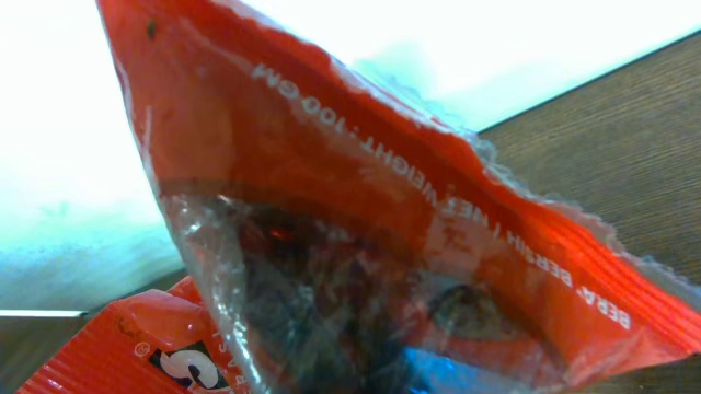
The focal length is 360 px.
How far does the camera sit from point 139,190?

30.1 cm

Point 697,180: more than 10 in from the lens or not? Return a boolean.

False

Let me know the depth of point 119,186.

29.2 cm

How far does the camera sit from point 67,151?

24.3 cm

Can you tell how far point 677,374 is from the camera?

16.4 cm

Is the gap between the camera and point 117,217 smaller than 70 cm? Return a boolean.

True

